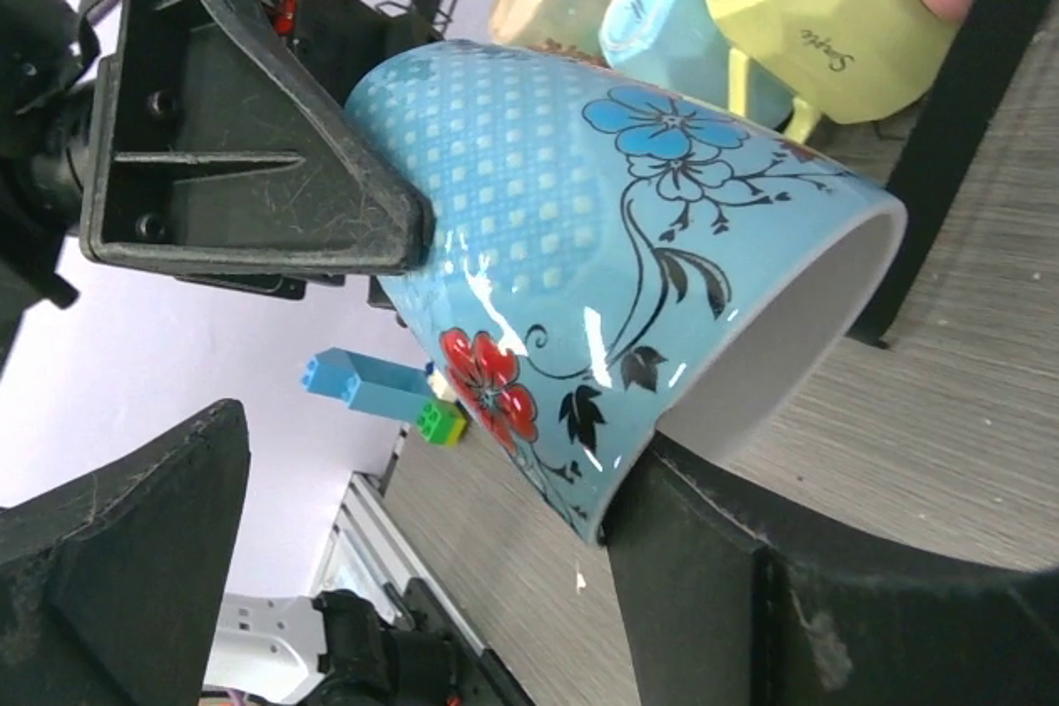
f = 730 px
<question>Looking at this image, is the yellow cup @ (818, 10) placed to the right or the left of the light blue cup @ (651, 273)?</question>
<answer>right</answer>
<question>width of the light blue cup @ (651, 273) less than 30 mm? True or false?</question>
<answer>false</answer>
<question>Which is true of the light blue cup @ (651, 273) compared with the yellow cup @ (818, 10): it is farther from the camera, or it is closer to the camera?</question>
<answer>closer</answer>
<question>in the photo, does the yellow cup @ (818, 10) have to go down or up to get to the light blue cup @ (651, 273)?</question>
<answer>down</answer>
